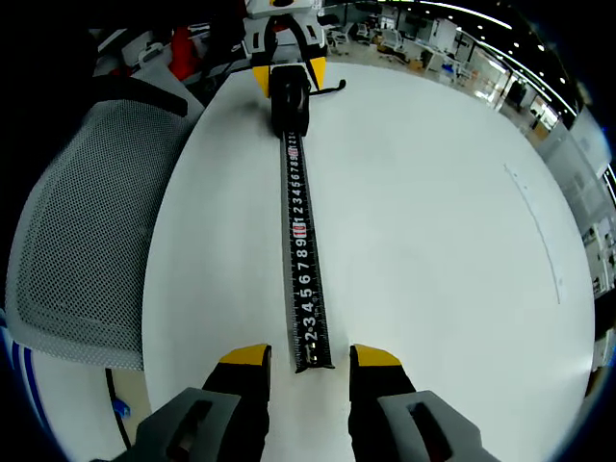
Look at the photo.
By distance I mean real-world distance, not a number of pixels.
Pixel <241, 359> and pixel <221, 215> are 141 mm apart.
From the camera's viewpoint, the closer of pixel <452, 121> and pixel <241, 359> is pixel <241, 359>.
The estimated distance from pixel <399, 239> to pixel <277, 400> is 171 mm.
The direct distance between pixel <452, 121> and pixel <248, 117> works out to 385 mm.
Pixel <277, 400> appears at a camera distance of 120 mm.
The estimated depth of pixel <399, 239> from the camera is 173 mm.
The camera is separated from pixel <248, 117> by 257 mm.
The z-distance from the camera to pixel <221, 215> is 184 mm.
